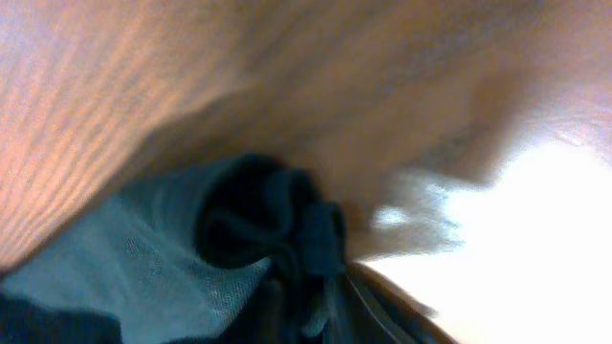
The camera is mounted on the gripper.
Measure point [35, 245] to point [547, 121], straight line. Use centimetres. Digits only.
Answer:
23.2
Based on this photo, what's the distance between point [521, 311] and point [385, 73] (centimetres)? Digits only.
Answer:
8.0
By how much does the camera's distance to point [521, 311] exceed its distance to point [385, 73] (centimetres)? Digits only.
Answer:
2.1
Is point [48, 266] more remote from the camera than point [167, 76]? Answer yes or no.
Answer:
Yes.
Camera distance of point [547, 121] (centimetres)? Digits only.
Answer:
6.3
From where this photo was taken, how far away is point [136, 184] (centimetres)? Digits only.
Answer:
11.4
